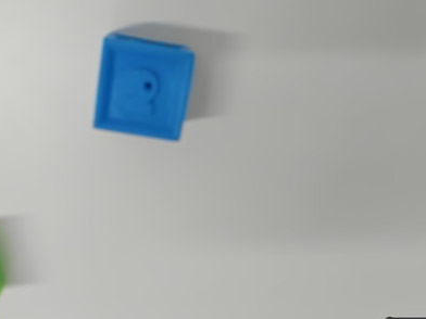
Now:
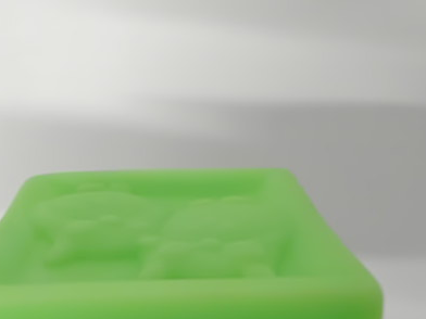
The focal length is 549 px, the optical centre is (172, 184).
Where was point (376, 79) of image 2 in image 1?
[50, 195]
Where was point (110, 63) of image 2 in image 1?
out of view
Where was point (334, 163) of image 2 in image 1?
[43, 237]
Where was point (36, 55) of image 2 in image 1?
out of view
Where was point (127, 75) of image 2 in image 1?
out of view
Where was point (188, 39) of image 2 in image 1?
out of view
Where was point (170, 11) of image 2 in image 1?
out of view
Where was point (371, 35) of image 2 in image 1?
[41, 176]
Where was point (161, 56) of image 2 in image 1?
out of view
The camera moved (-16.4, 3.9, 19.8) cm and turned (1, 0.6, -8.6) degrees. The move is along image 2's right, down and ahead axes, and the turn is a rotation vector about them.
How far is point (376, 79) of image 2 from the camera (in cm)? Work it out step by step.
Match in image 1: (50, 195)
Lens distortion: small
Without the rotation = (50, 195) rotated by (-1, -0.6, 8.6) degrees = (43, 186)
Disparity in x = 43 - 376 = -333 px
Pixels from centre = 43 - 172 = -129 px
Depth = (focal length · move right - pixels from centre · move ahead) / disparity = (549 · (-16.4) - (-129) · 19.8) / (-333) = (-9003.6 - (-2554.2)) / (-333) = -6449.4 / (-333) = 19.4 cm
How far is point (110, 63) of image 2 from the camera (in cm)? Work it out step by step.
Match in image 1: out of view, so can't triangulate
Depth ≈ 19.4 cm
